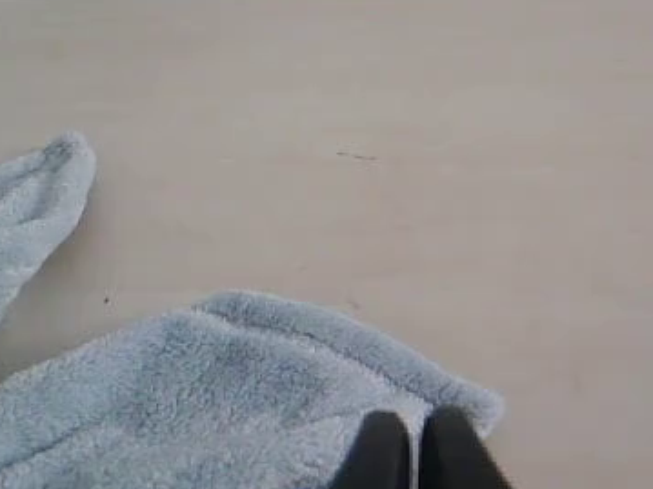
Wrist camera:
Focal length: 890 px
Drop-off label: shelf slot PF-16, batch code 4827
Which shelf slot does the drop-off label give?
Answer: PF-16
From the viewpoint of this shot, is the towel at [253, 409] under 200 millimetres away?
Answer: no
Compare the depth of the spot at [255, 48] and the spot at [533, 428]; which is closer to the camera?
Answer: the spot at [533, 428]
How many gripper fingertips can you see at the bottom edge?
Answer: Two
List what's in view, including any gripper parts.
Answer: Grey-blue fluffy towel, light tabletop, dark gripper fingers
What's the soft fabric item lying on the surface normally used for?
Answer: It's normally used for drying or wiping things.
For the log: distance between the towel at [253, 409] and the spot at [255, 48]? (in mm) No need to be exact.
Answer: 340 millimetres
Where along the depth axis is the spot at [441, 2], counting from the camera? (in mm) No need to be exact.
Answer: 616 millimetres
